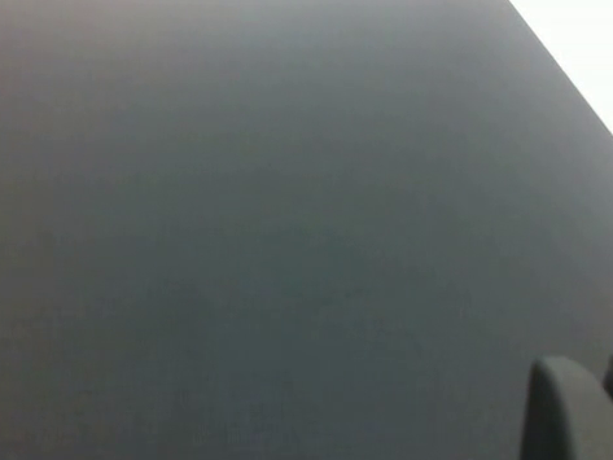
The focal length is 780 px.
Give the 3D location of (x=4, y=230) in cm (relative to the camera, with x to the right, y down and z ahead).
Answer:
(-14.2, 0.0, 37.0)

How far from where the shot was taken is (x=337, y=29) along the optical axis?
57.1 centimetres

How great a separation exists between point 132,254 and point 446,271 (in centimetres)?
14.6

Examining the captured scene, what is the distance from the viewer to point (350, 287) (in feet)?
1.159

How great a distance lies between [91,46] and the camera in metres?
0.526

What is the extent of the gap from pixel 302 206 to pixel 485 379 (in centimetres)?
13.3

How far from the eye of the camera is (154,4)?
58.6 centimetres

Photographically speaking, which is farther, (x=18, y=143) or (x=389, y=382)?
(x=18, y=143)

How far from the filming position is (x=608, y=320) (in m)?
0.347

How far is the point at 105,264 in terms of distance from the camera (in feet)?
1.166

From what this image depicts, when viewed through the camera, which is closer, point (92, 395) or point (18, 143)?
point (92, 395)

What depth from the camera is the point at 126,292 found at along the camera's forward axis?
1.125ft

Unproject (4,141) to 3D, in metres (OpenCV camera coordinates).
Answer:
(-0.163, -0.047, 0.428)

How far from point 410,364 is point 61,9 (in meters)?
0.391

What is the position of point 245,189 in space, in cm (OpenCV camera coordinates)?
(-3.1, -2.1, 40.7)

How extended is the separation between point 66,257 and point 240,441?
5.11 inches

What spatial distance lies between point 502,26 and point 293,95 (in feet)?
0.639

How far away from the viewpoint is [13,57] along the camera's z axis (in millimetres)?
505

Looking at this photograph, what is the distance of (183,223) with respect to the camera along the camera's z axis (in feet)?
1.254

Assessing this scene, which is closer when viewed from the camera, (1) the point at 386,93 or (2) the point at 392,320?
(2) the point at 392,320

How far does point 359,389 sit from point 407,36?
1.090 feet
